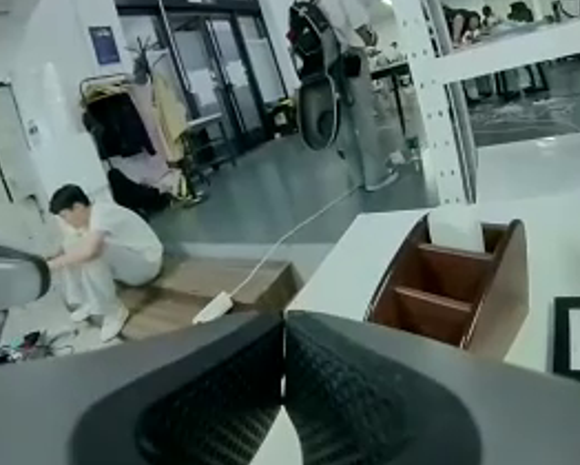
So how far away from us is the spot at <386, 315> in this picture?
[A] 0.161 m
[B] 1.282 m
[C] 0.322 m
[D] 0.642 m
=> C
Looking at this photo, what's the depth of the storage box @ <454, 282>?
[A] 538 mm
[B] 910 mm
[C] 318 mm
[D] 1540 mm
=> C
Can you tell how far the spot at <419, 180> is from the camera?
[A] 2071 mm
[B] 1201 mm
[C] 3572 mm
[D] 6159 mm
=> A
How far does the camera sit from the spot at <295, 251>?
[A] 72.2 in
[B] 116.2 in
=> A
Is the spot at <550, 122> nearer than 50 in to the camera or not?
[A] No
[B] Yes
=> A
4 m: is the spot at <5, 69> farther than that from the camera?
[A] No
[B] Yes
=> A
